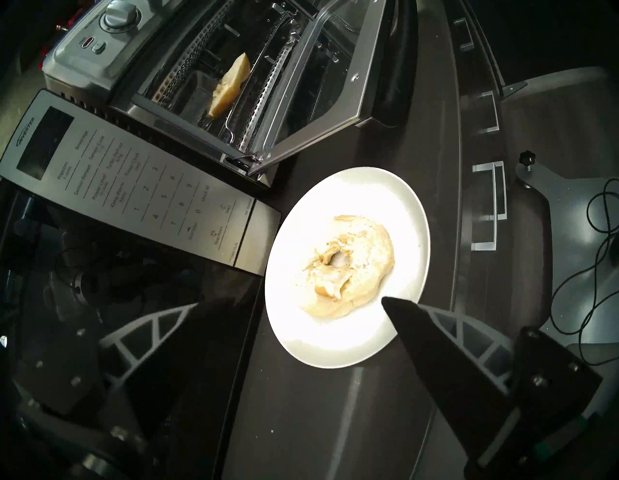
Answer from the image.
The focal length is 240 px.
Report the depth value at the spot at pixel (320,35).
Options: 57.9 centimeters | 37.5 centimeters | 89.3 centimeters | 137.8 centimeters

37.5 centimeters

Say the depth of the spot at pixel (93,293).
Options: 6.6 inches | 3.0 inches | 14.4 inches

6.6 inches

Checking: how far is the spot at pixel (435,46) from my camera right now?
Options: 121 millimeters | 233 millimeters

233 millimeters

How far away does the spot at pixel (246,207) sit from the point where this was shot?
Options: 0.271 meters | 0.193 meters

0.271 meters

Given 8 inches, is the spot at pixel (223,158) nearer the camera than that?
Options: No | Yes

No

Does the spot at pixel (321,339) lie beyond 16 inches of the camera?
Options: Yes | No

No

